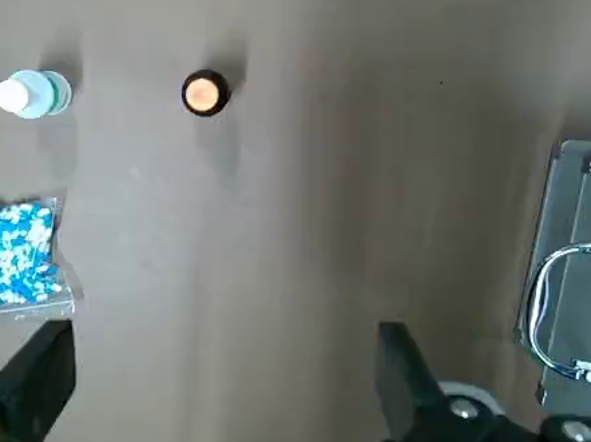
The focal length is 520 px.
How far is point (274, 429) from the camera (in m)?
0.623
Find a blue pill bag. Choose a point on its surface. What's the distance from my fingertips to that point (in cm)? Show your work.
Where the fingertips would meet: at (228, 330), depth ≈ 15.6 cm
Blue pill bag: at (30, 285), depth ≈ 58.0 cm
Forward = object depth − fingertip depth = 58.0 − 15.6 = 42.4 cm
Right of the fingertips ≈ -24.6 cm
Down from the fingertips ≈ 8.7 cm
Total distance = √(forward² + right² + down²) = √(42.4² + (-24.6)² + 8.7²) = 49.8 cm
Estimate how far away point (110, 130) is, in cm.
56.2
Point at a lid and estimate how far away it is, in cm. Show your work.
Location: (11, 94)
Edges: (0, 84), (23, 107)
Size in pixels = √((23 − 0)² + (107 − 84)²) = 33 px
True size ≈ 2.8 cm
Depth = focal length × true size ÷ size in pixels = 520 × 2.8 ÷ 33 = 44.1 cm
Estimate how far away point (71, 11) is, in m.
0.541
